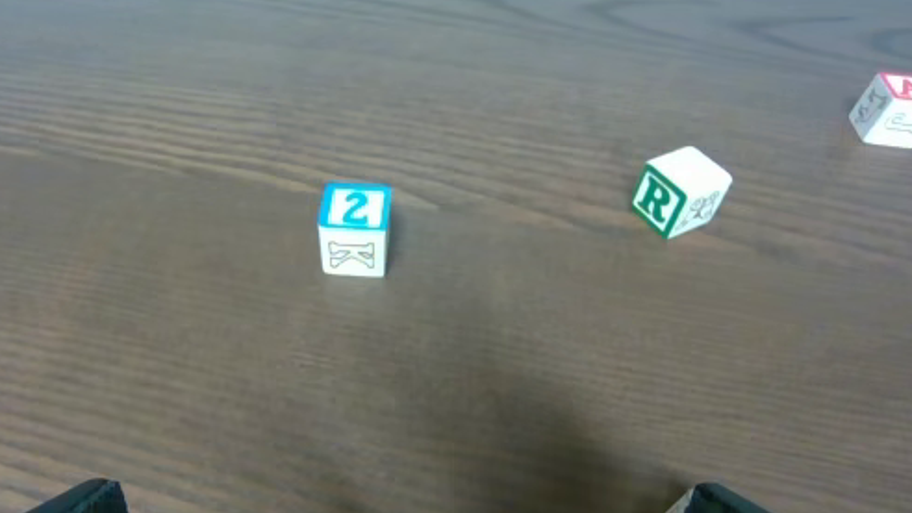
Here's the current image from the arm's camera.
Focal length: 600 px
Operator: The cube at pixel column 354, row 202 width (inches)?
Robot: It measures about 1.1 in.
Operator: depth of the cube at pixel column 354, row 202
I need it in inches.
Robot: The cube at pixel column 354, row 202 sits about 10.4 in away.
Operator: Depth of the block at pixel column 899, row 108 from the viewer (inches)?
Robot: 13.3 in from the camera.
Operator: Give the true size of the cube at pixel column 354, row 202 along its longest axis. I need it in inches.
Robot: Best guess, 1.7 in.
